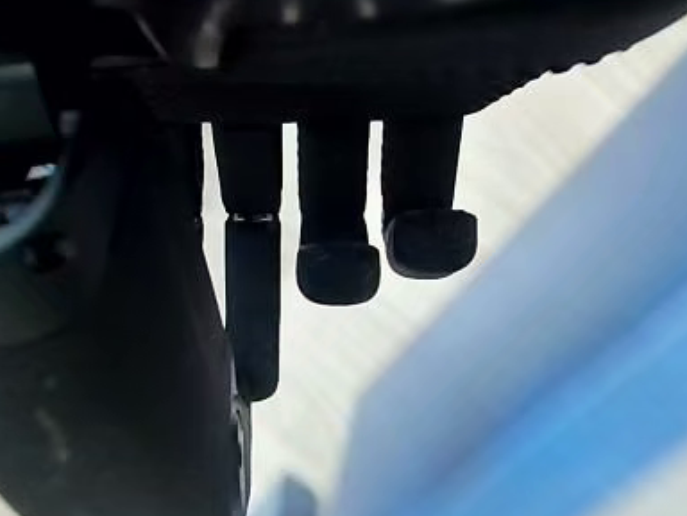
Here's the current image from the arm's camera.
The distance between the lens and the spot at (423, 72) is 6.4 centimetres.
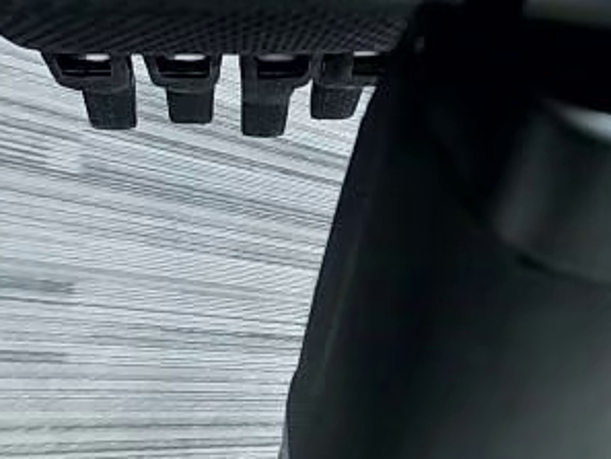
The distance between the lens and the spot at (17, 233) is 58.0 centimetres.
